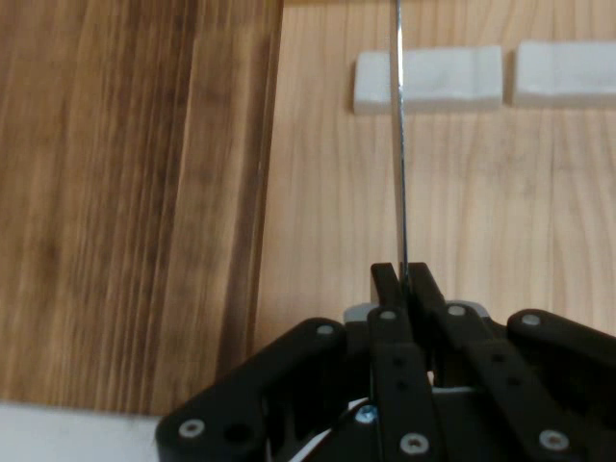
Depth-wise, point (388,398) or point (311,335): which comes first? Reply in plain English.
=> The nearer to the camera, of point (388,398) and point (311,335), is point (388,398).
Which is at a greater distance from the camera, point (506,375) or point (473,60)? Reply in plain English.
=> Comparing point (473,60) and point (506,375), the more distant object is point (473,60).
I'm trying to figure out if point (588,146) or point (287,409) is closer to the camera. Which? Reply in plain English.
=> Between point (588,146) and point (287,409), the lens is nearest to point (287,409).
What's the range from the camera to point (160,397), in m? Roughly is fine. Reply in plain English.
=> In camera coordinates, point (160,397) has a depth of 0.31 metres.
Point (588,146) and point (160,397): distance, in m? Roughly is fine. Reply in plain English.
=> The vector from point (588,146) to point (160,397) has a length of 0.32 metres.
